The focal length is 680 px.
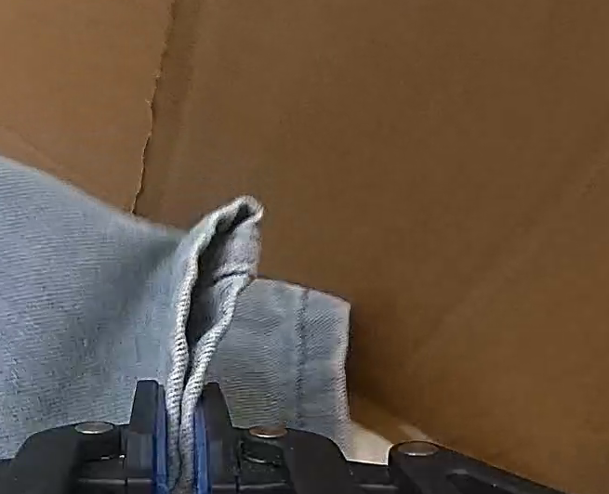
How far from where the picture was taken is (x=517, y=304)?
0.753 feet

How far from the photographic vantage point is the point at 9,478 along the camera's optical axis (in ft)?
0.242

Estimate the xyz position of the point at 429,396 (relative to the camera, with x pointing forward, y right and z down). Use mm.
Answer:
(266, 50, 59)

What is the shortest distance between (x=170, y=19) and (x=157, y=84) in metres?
0.026

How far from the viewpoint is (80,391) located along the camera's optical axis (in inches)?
5.83

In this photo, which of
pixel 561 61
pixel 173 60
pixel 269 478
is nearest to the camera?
pixel 269 478

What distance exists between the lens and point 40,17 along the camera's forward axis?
234 mm

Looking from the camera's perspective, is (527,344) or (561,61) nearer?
(561,61)

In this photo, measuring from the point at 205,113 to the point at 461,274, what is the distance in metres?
0.104

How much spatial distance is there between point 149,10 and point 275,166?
69mm

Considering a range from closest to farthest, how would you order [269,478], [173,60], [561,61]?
[269,478] → [561,61] → [173,60]

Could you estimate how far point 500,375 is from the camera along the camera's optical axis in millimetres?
248

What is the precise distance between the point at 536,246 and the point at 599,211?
0.025 meters

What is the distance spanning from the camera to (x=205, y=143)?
241 mm

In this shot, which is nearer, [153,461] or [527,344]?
[153,461]

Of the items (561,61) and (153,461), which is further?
(561,61)

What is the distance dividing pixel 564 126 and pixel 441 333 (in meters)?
0.094

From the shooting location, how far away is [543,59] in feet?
0.582

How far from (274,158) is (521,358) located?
114 millimetres

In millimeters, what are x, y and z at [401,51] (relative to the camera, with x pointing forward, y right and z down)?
(194, 29, -56)

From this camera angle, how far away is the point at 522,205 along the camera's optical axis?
0.208 m

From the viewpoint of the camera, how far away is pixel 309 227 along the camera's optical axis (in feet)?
0.803

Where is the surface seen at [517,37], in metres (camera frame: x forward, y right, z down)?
(0.177, 0.060, -0.056)
